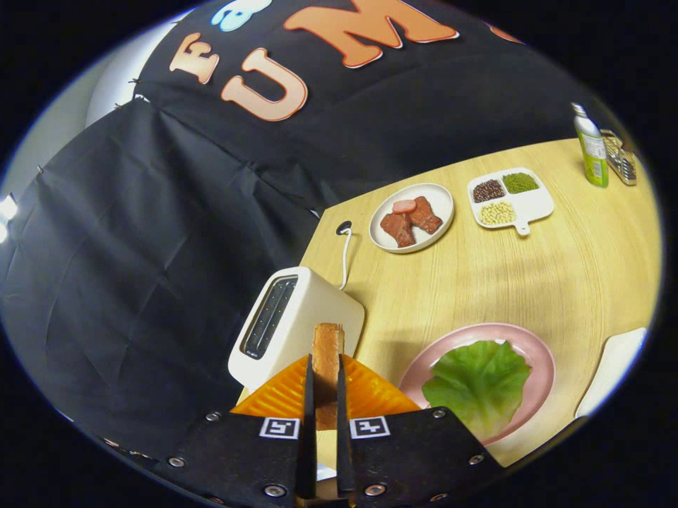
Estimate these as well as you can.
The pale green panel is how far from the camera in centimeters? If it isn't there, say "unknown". unknown
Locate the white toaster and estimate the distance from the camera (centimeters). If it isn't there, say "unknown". (299,318), 28.7 centimetres
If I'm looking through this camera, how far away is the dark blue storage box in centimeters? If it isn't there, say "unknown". unknown
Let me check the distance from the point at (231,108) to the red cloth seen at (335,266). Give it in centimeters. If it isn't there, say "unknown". unknown
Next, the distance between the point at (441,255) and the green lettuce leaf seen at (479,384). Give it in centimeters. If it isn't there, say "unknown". 26.4 centimetres.
